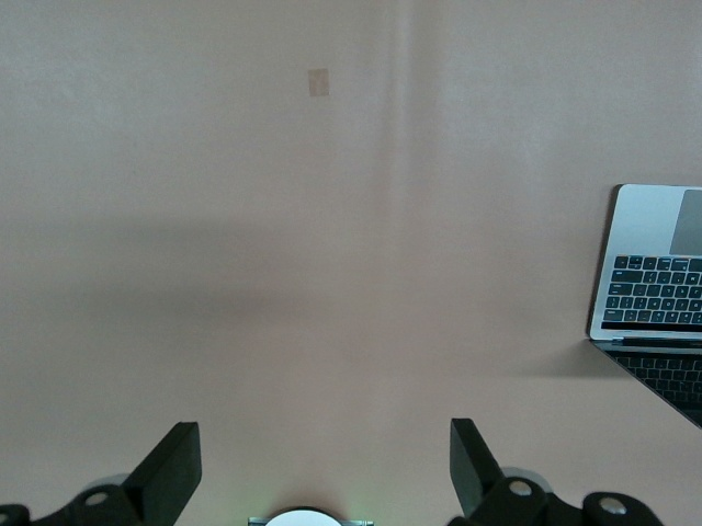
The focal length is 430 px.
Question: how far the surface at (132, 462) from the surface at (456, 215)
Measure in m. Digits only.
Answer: 0.591

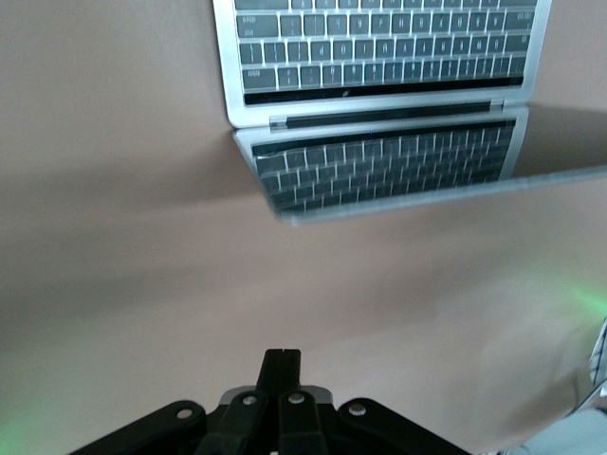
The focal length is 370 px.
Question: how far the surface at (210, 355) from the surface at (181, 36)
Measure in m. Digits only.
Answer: 0.308

